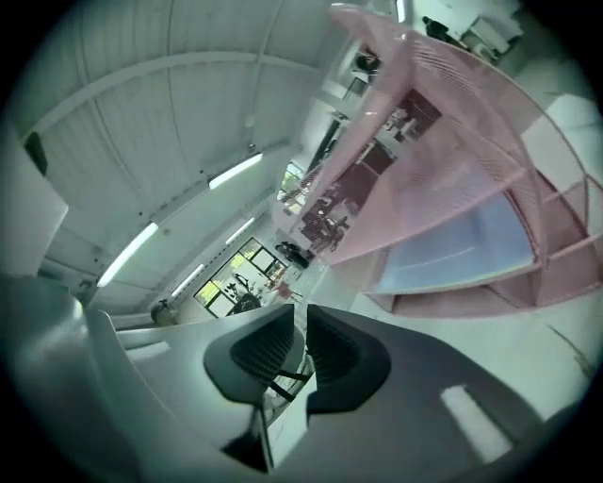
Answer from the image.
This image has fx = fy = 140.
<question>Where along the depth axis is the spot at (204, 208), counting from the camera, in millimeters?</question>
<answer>About 2742 mm.</answer>
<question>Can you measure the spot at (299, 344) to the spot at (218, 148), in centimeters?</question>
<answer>I get 277.3 cm.</answer>
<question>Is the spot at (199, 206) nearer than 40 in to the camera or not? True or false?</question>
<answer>False</answer>
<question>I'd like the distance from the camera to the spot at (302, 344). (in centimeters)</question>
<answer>Roughly 71.7 cm from the viewpoint.</answer>
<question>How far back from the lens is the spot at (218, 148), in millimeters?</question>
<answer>Around 1944 mm.</answer>
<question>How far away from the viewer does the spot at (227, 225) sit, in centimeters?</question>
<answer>Looks like 393.2 cm.</answer>
